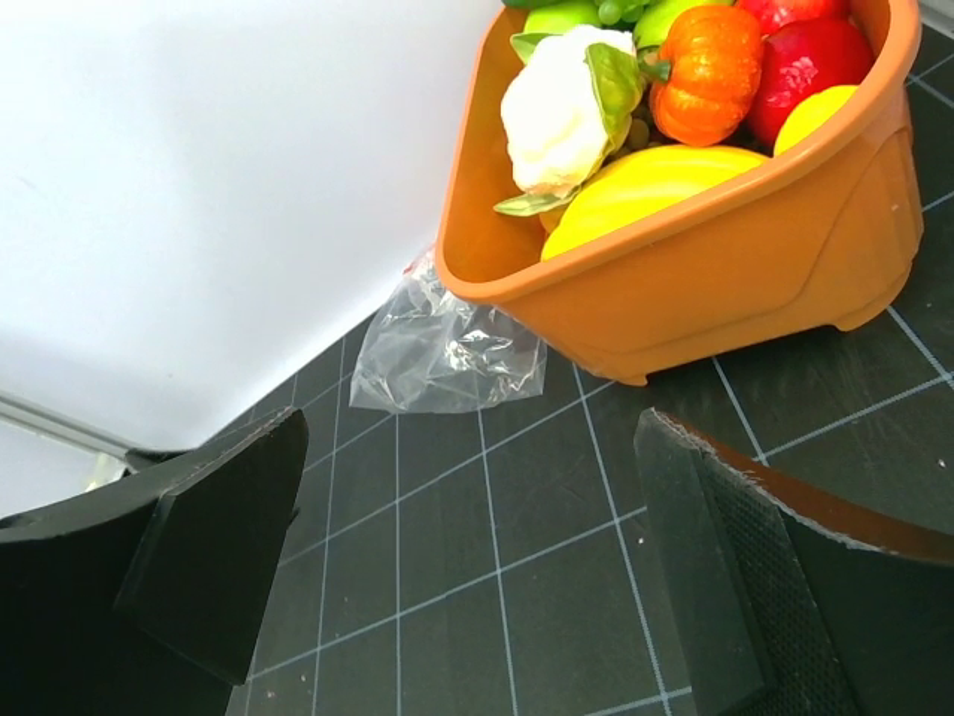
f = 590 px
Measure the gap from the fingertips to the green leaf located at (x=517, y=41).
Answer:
39.1 cm.
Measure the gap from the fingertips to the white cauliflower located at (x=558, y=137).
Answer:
29.0 cm.
